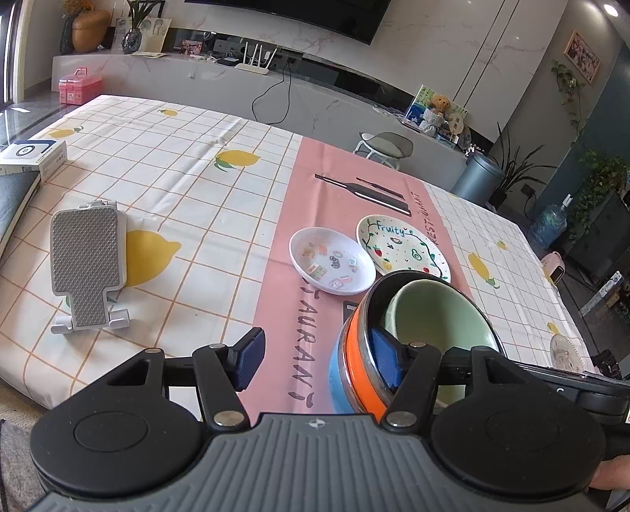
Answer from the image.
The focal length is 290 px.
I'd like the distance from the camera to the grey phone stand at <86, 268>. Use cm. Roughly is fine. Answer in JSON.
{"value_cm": 17}
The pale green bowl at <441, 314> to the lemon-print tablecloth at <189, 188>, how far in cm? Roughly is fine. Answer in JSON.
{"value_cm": 31}
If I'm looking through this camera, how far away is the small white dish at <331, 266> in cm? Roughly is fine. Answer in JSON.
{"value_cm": 31}
